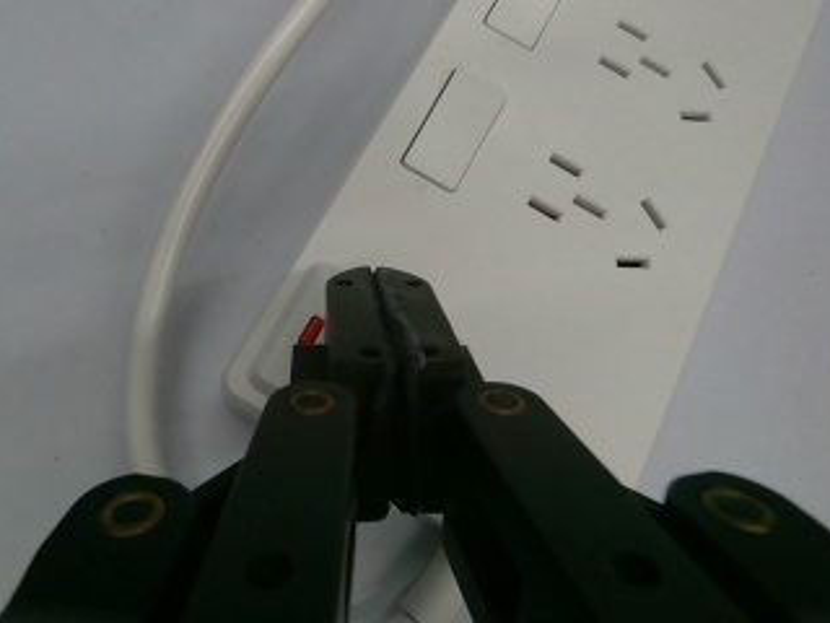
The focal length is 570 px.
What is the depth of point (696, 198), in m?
0.13
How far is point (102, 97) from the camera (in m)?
0.14
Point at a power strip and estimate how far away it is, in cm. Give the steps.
Position in the image: (545, 188)
Opposite edges: (370, 143), (714, 276)
Size in pixels = √((714 − 370)² + (276 − 143)²) = 369 px
True size ≈ 8.4 cm
Depth = focal length × true size / size in pixels = 570 × 8.4 / 369 = 13.0 cm
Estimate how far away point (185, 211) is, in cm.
12.0
